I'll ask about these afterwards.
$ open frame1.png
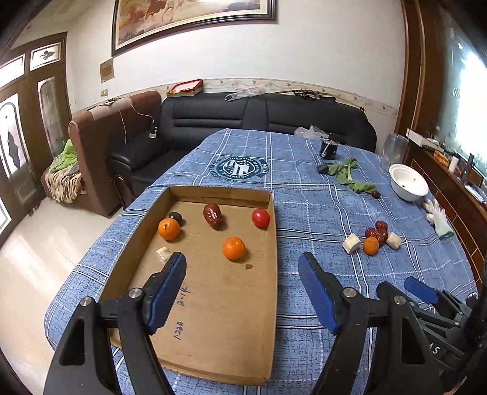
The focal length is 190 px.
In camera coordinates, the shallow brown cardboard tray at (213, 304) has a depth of 0.21 m.
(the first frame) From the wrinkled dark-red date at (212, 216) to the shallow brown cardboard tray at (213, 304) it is 0.14 m.
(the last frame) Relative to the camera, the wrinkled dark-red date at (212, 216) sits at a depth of 0.30 m.
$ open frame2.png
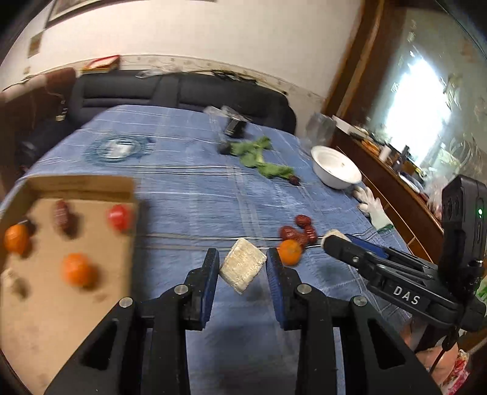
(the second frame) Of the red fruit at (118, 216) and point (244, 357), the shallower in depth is point (244, 357).
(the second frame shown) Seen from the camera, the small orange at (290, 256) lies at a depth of 0.21 m.
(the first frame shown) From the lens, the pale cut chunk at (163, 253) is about 0.23 m away.
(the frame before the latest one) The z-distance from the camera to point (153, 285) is 0.08 m.
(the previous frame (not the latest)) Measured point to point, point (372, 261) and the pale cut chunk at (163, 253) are 0.33 m apart.
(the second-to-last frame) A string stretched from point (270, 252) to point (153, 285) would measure 0.20 m.
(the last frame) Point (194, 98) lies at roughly 1.08 m from the camera.
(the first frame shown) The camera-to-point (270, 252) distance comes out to 0.26 m.
